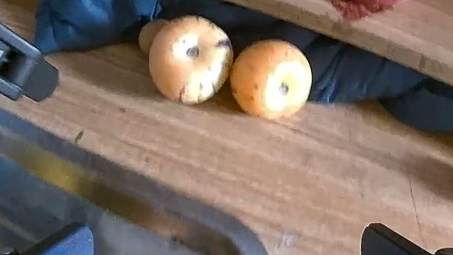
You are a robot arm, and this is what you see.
The small brown round fruit at (189, 58): how wide? Roughly is fine. Tell me briefly.

Measured across, the small brown round fruit at (189, 58) comes to 5 cm.

